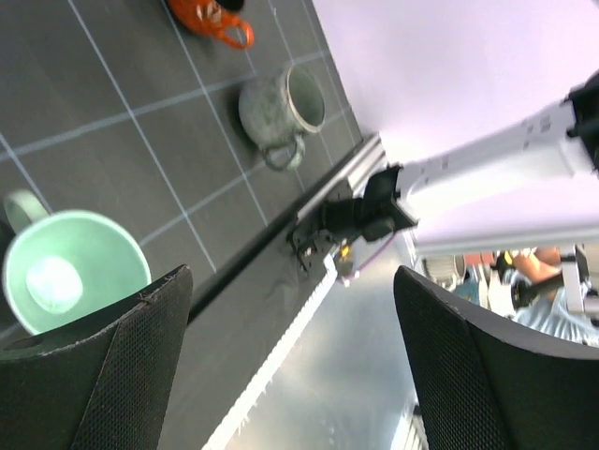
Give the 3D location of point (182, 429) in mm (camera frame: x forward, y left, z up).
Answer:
(341, 110, -190)

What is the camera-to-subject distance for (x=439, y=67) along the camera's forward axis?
0.661 metres

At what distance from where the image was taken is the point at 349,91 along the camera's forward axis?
0.726 m

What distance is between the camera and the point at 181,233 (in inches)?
14.65

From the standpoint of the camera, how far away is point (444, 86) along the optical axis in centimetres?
67.5

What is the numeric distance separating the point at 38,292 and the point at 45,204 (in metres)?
0.067

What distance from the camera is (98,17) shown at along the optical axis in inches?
13.02

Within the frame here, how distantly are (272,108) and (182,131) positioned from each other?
102mm

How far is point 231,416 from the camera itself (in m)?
0.388

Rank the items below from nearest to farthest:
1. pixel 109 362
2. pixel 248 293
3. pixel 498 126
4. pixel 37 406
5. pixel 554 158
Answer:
pixel 37 406, pixel 109 362, pixel 554 158, pixel 248 293, pixel 498 126

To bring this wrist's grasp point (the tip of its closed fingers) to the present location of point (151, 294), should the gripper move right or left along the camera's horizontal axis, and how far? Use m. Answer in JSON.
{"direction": "left", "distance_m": 0.041}

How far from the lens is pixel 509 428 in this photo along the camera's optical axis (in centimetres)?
7.0

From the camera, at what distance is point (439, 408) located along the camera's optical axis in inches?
4.01

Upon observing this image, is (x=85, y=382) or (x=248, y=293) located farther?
(x=248, y=293)

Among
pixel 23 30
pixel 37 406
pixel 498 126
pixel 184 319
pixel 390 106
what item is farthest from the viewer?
pixel 390 106

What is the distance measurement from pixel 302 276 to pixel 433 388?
1.362ft

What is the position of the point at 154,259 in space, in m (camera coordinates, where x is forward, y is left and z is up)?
(0.346, 0.137, -0.030)

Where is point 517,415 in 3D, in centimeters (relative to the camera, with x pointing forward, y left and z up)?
(6.7, -4.0, -3.5)

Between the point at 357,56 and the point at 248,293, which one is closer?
the point at 248,293

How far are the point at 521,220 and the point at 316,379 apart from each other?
53.2 cm

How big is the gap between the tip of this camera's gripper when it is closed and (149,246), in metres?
0.238

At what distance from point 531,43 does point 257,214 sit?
52.1 centimetres

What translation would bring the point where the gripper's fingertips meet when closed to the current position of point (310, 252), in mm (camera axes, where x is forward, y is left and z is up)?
(377, -18, -18)

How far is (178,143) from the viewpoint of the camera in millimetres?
384

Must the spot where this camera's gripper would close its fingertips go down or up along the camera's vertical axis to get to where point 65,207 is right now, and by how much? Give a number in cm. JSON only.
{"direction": "up", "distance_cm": 3.4}

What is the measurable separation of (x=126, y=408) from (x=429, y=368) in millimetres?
84

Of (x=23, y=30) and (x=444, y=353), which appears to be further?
(x=23, y=30)
